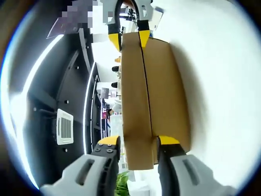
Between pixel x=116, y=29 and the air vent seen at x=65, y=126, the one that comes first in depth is pixel x=116, y=29.
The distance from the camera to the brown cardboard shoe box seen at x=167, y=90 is 155 millimeters.
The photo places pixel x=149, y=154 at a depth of 112 millimeters.
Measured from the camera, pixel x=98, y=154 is 60 millimeters away.
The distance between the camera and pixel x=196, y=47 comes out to 118 millimeters.
